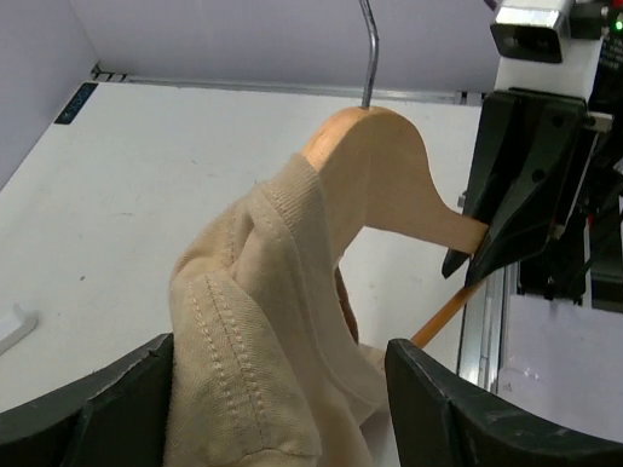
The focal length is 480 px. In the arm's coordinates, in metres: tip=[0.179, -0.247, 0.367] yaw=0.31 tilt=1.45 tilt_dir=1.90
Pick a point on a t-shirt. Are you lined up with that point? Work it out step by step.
T-shirt: at (261, 363)
Where the gripper would land if lowered vertically: (283, 348)
Offset right in the image ≈ -0.004 m
Offset up in the image ≈ -0.010 m
Image right, in the arm's axes = (cos(yaw), sin(yaw)) = (cos(0.31), sin(0.31)) = (0.952, 0.305)
Image up, in the arm's axes = (-sin(yaw), cos(yaw)) = (-0.305, 0.952)
Move = offset right × image right + offset up × image up = -0.004 × (0.952, 0.305) + (-0.010) × (-0.305, 0.952) = (-0.001, -0.011) m
Target = tip + move = (0.179, -0.247) + (-0.001, -0.011) = (0.178, -0.258) m
Distance to move = √((-0.001)² + (-0.011)²) = 0.011 m
Lined up (within 0.02 m)? 0.011 < 0.02, so yes
